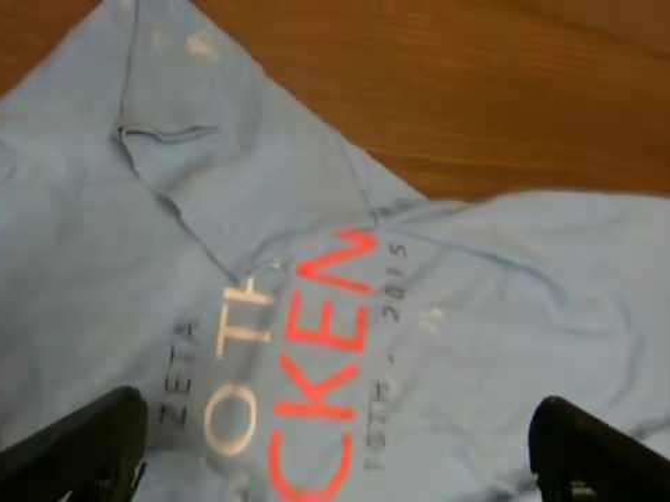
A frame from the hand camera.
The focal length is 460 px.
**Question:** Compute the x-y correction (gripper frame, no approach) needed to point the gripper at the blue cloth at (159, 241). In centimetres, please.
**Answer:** It's 11 cm left and 4 cm down.

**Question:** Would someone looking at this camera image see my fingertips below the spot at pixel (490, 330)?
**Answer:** Yes.

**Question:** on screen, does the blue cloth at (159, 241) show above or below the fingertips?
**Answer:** In the shot, the blue cloth at (159, 241) is above the fingertips.

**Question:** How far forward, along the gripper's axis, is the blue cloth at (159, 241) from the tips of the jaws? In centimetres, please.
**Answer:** Estimated 17 cm.

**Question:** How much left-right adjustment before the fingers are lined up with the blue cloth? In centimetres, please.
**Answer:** Close to 11 cm left.

